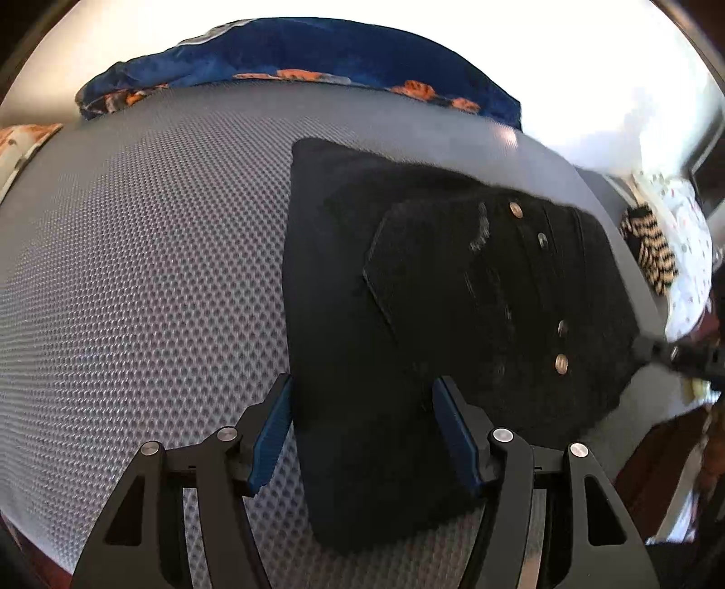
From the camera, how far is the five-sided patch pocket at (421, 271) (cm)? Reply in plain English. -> As far as I can tell, the five-sided patch pocket at (421, 271) is 13.3cm from the camera.
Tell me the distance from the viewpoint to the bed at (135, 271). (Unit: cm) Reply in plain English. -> Along the camera's viewing axis, the bed at (135, 271) is 13.1cm out.
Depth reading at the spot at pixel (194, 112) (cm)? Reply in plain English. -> Relative to the camera, the spot at pixel (194, 112) sits at a depth of 22.7cm.
